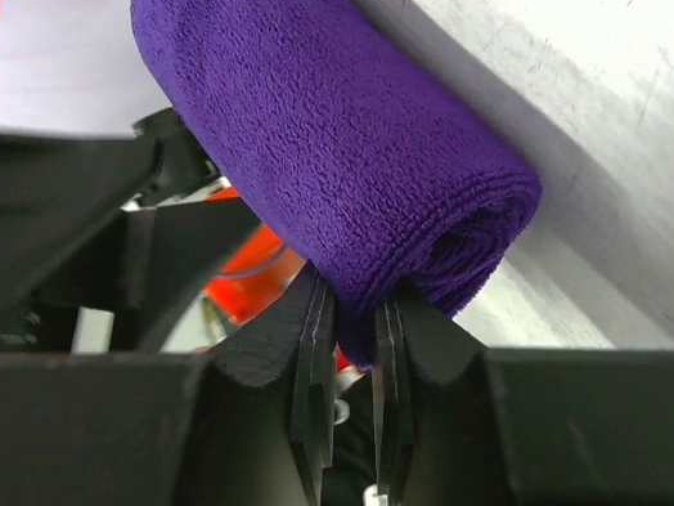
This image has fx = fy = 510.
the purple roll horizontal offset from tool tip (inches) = left 0.2
